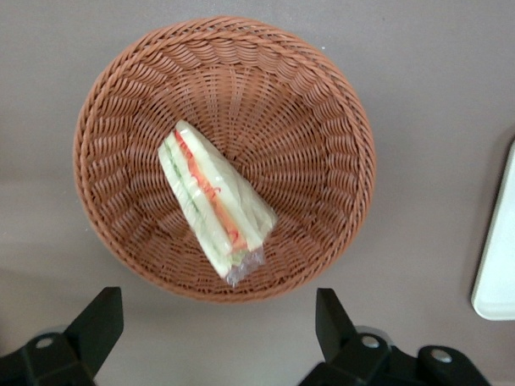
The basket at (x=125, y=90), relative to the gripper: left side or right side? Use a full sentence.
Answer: From the hand's current position, the basket at (x=125, y=90) is to the left.
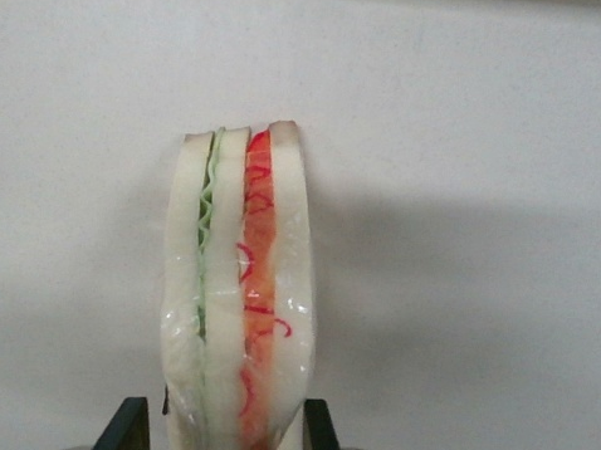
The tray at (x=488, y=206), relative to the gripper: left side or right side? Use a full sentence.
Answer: From the hand's current position, the tray at (x=488, y=206) is to the right.
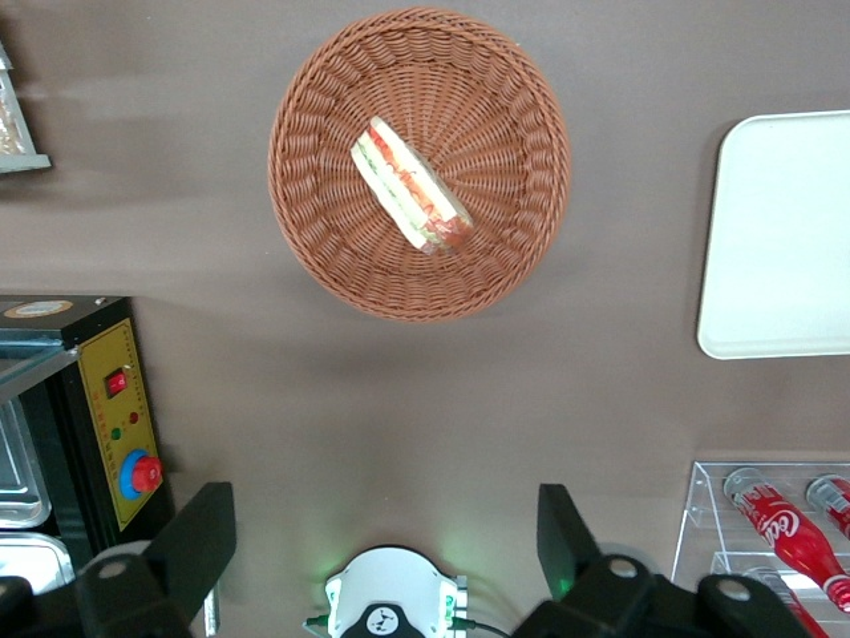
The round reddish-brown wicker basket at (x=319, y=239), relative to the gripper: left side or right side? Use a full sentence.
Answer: From the hand's current position, the round reddish-brown wicker basket at (x=319, y=239) is to the left.
